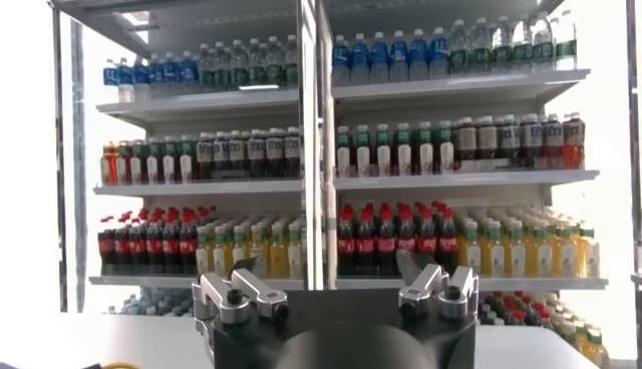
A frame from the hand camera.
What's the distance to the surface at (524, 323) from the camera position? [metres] Approximately 1.079 metres.
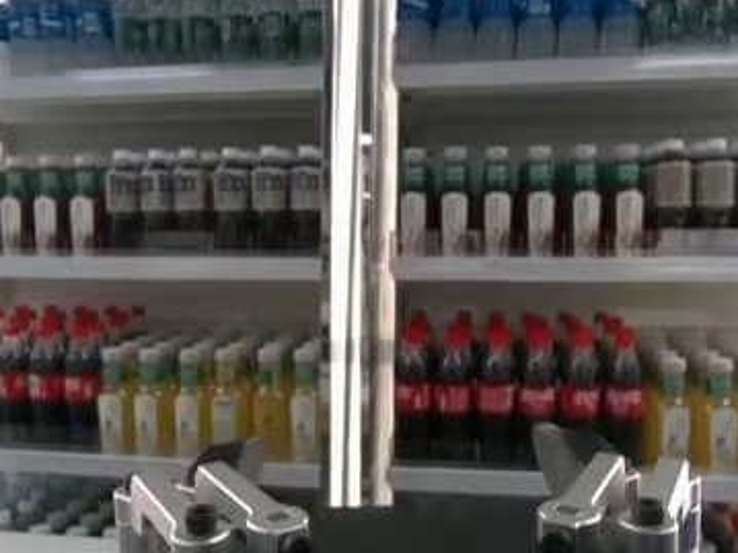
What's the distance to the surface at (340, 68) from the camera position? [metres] Approximately 1.072 metres.
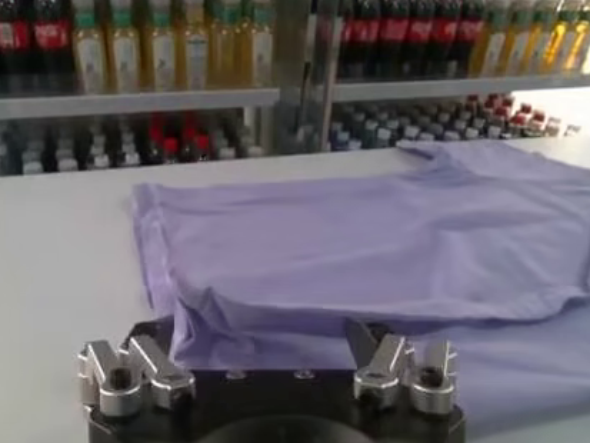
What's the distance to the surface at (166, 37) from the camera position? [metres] Approximately 0.932 metres.
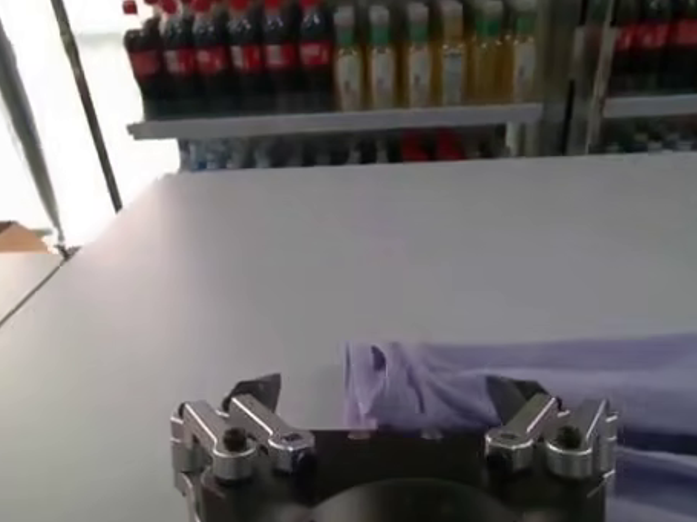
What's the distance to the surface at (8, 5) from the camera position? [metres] Approximately 1.575 metres.
